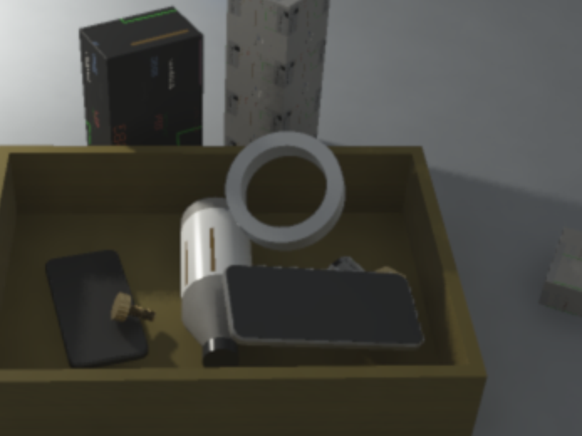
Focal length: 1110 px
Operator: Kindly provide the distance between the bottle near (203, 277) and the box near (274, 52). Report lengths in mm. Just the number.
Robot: 252
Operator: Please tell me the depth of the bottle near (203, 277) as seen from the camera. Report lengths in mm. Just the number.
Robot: 923
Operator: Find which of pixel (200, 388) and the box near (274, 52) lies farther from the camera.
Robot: box near (274, 52)
